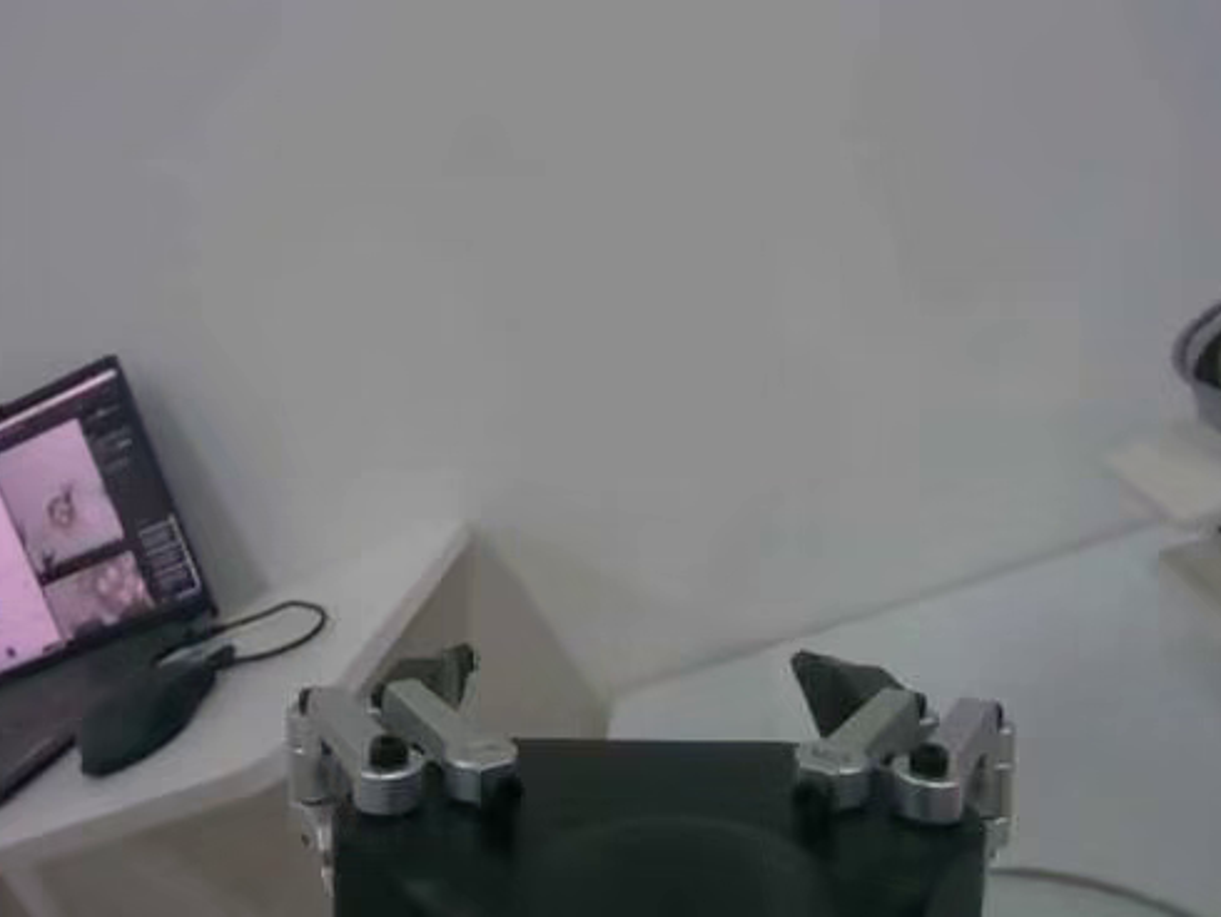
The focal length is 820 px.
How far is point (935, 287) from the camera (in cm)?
62.1
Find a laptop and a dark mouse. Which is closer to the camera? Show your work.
Laptop: pixel (16, 527), depth ≈ 76.5 cm
Dark mouse: pixel (138, 718), depth ≈ 49.0 cm
Depths: 49.0 < 76.5
Answer: dark mouse
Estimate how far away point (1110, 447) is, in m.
0.64
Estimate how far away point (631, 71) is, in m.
0.61
